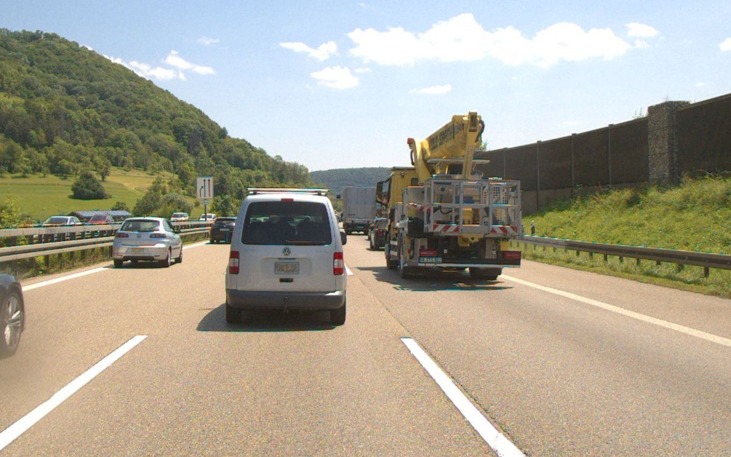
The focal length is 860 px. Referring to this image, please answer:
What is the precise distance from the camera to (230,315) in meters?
11.9

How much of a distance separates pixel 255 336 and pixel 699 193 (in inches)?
939

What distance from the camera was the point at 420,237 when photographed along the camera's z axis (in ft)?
68.5

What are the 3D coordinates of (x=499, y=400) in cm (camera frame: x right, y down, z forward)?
(111, 136, 729)

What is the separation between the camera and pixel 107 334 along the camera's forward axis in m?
11.0

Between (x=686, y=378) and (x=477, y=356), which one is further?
(x=477, y=356)

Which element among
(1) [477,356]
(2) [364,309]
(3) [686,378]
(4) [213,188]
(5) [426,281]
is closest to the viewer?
(3) [686,378]

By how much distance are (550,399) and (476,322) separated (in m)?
5.31

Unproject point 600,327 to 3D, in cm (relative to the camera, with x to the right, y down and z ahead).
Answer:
(330, 133, 1240)

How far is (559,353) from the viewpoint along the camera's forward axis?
10.0m

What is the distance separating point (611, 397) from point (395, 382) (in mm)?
1885

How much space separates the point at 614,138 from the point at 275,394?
38170 millimetres

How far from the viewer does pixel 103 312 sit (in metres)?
13.4

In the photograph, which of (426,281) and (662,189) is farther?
(662,189)

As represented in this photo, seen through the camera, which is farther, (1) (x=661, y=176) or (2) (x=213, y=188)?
(2) (x=213, y=188)

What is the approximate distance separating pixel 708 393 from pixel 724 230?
20.0 meters

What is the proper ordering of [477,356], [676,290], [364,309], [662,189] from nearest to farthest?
[477,356] → [364,309] → [676,290] → [662,189]

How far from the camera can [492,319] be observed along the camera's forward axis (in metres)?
13.1

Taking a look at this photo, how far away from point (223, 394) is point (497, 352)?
375cm

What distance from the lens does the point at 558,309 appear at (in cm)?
1461

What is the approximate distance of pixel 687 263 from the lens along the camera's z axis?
2154 cm

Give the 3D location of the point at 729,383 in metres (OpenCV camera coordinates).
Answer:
(3.34, 1.36, 8.18)

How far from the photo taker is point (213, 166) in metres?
64.4
